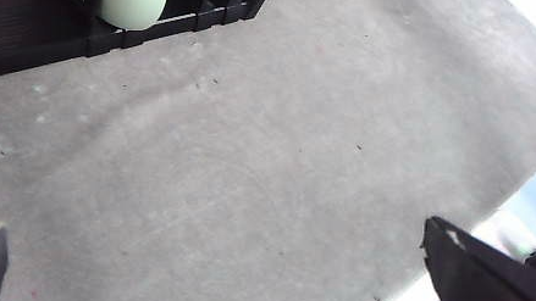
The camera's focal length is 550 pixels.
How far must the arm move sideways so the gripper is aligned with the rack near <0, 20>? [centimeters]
left: 19.2 centimeters
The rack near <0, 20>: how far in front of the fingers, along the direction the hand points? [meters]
approx. 0.381 meters
